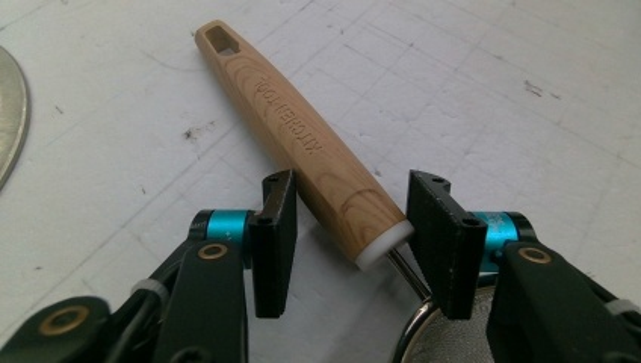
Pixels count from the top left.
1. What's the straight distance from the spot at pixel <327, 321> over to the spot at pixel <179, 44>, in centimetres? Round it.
14cm
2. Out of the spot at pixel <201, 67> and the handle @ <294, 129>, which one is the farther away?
The spot at pixel <201, 67>
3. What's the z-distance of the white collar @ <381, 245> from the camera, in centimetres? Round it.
9cm
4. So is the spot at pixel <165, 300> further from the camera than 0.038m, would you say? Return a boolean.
True
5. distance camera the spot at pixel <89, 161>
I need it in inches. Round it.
5in
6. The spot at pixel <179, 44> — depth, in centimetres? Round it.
15cm
